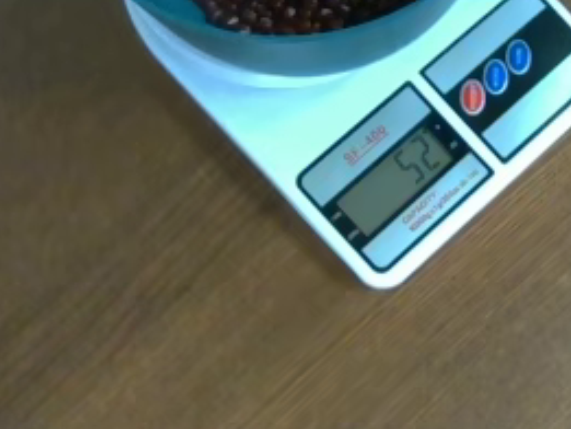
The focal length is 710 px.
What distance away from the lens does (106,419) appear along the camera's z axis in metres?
0.32

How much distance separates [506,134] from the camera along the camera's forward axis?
0.31m

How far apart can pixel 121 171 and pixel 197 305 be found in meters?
0.07

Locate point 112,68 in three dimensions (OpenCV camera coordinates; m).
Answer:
(-0.080, -0.069, 0.364)

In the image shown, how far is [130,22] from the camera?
0.37m

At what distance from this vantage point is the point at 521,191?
1.035ft

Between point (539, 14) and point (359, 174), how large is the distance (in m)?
0.11

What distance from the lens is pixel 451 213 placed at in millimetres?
303

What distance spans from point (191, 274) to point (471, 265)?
12.5cm

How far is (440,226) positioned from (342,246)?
0.142 ft

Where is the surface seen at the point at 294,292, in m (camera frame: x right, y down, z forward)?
(0.005, 0.035, 0.320)

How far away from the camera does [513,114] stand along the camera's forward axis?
12.15 inches

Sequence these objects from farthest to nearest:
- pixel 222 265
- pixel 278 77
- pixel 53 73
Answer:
pixel 53 73, pixel 222 265, pixel 278 77

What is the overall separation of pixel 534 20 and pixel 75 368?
0.26 meters

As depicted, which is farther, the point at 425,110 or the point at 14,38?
the point at 14,38

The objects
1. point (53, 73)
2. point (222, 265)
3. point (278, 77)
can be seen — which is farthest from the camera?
point (53, 73)

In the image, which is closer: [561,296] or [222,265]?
[561,296]

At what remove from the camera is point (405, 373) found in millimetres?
302

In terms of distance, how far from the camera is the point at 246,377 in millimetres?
313

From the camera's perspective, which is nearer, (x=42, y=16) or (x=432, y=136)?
(x=432, y=136)

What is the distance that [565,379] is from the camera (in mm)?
290

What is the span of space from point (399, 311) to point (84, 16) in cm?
21.1

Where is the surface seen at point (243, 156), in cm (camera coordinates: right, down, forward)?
(-1.7, -2.6, 34.1)
